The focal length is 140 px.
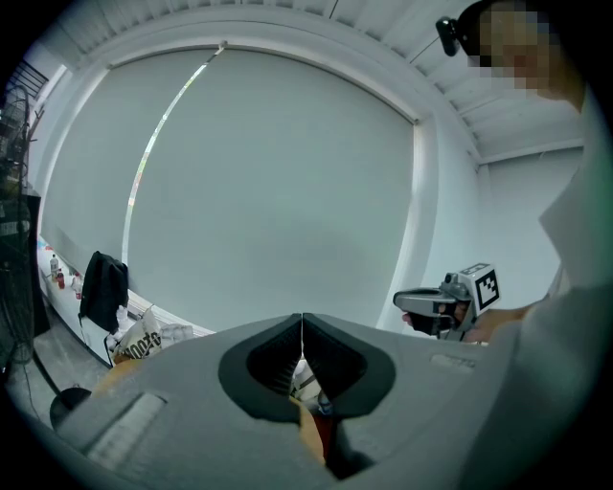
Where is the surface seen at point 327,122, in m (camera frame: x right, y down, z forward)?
(0.151, -0.795, 0.782)

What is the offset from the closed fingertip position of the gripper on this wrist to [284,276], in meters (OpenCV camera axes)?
(-0.111, 0.123, 0.651)

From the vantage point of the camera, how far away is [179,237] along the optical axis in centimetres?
65.1

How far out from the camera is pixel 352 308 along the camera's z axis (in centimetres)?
83.9

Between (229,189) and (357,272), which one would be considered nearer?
(229,189)

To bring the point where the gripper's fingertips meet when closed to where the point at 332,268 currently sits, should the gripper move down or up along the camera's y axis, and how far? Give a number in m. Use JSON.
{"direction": "down", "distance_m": 0.090}

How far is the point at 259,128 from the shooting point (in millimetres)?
709

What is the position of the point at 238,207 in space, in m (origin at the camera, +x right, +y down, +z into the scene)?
(-0.343, -0.191, 0.711)

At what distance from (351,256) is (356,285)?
0.612 ft

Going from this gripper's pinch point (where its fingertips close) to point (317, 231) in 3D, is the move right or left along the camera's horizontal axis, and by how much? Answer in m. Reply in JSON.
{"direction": "right", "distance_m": 0.065}

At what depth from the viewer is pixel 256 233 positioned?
73.0cm

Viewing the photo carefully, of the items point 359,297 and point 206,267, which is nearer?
point 206,267

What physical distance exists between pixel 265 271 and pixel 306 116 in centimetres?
99.7

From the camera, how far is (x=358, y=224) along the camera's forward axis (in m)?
0.830

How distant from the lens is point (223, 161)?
0.684 metres

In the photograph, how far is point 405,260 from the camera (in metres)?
0.854

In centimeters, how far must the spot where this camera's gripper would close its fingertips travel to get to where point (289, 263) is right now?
66.2

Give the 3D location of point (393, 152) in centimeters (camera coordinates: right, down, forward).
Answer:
(66.7, -68.2, 87.7)

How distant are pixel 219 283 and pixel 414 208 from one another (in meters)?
1.338

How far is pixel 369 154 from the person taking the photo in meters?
0.838

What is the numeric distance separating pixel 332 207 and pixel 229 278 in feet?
2.268

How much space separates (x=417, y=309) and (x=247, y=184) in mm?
834

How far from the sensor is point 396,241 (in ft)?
2.904

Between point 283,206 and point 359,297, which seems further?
point 359,297

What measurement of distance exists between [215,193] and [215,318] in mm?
698
